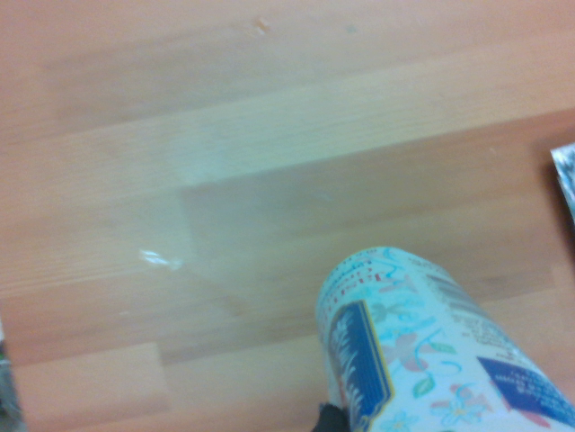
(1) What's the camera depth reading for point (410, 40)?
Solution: It's about 32.9 centimeters away.
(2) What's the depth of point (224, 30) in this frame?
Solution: Its depth is about 32.9 centimeters.
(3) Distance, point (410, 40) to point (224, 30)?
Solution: roughly 11.2 centimeters
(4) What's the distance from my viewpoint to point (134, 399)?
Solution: 34.1 centimeters from the camera.
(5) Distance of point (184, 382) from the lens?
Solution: The depth is 34.1 centimeters.
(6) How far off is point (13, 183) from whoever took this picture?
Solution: 33.5 centimeters from the camera.
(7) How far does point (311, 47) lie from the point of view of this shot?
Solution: It's about 32.9 centimeters away.
